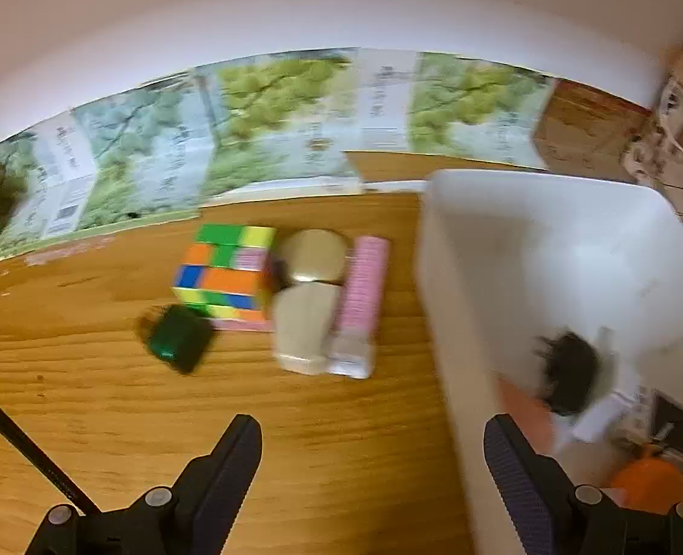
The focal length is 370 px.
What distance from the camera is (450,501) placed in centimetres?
19.9

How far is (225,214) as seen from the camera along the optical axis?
1.086 feet

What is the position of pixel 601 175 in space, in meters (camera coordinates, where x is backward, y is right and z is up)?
(-0.384, 0.327, 0.143)

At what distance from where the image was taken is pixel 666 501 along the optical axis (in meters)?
0.141

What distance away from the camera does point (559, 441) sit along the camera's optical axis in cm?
21.4

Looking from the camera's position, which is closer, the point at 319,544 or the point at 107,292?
the point at 319,544

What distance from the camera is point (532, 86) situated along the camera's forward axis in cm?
33.4

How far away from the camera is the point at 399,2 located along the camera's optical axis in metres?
0.269

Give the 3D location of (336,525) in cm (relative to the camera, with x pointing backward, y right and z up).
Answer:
(-19.2, -0.6, -15.0)

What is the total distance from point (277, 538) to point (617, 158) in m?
0.592

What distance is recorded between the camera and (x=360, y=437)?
22.4cm

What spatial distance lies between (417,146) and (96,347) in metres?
0.367

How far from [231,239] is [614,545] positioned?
0.249m

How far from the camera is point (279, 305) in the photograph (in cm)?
25.2

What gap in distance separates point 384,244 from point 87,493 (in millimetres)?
298

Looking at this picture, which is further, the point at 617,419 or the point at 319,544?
the point at 617,419

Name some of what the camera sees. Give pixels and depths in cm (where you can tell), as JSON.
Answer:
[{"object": "beige case", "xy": [311, 294], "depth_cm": 25.5}, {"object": "white bin", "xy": [459, 294], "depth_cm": 18.2}, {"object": "colourful puzzle cube", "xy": [226, 276], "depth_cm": 22.8}, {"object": "black cable", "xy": [4, 422]}, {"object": "dark green block", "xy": [180, 338], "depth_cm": 22.3}, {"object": "wooden table", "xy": [308, 464], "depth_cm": 21.4}]

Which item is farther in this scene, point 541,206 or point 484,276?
point 484,276
